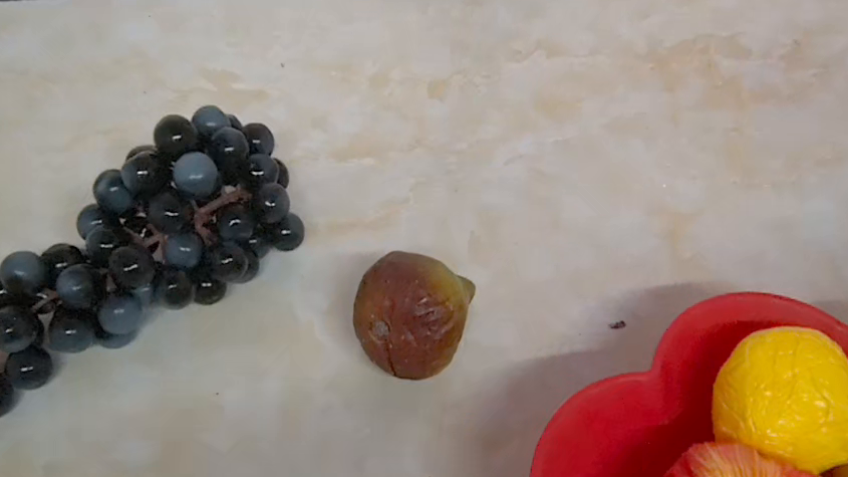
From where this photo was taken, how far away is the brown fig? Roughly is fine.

About 276 millimetres

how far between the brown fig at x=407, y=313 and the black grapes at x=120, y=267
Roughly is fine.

About 121 millimetres

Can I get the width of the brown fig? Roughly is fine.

About 47 millimetres

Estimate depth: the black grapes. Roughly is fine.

About 279 millimetres

